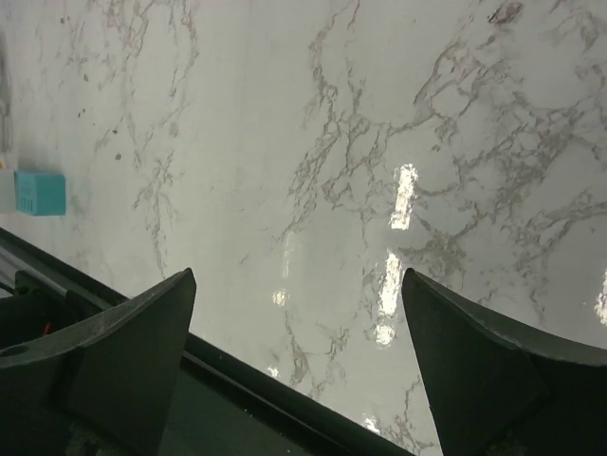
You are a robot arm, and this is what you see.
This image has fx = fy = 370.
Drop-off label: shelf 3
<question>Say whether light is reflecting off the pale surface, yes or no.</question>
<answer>Yes, bright reflections are visible on it.</answer>
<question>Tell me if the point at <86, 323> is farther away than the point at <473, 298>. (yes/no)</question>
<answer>No</answer>
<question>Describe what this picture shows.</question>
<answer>A wrist or gripper camera looks down past two dark gripper fingers at a shiny white surface with grey veins, with a small teal block-like object near the left edge and a dark area beyond the surface's edge.</answer>
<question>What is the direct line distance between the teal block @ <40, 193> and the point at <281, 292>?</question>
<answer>0.342 meters</answer>
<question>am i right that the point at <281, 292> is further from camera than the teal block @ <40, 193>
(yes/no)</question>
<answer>No</answer>
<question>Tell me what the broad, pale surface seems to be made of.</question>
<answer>It looks like polished marble or a glossy marble-patterned material.</answer>
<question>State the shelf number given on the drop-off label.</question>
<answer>The drop-off label gives shelf 3.</answer>
